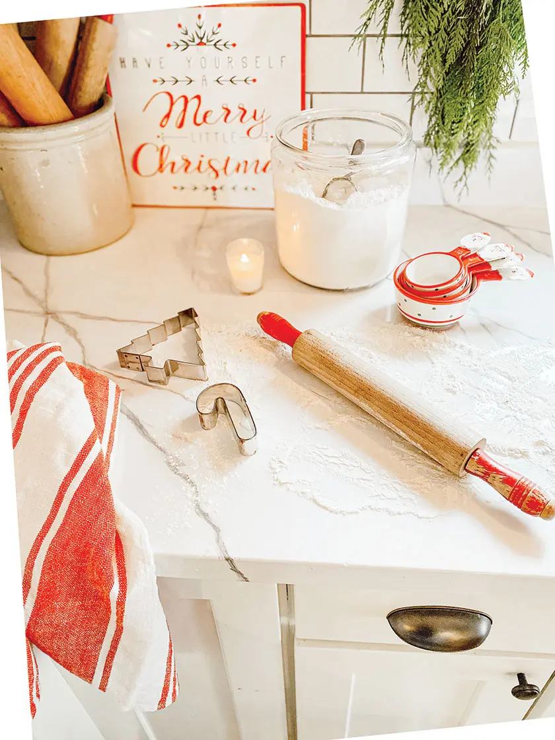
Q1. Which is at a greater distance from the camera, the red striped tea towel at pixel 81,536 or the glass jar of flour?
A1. The glass jar of flour.

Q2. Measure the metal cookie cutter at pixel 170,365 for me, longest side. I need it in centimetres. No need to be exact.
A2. 9 cm.

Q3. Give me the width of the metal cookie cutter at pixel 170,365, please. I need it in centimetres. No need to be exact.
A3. 7 cm.

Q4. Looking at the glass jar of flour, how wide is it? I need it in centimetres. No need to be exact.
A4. 16 cm.

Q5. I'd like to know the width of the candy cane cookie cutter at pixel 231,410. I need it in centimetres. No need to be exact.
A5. 5 cm.

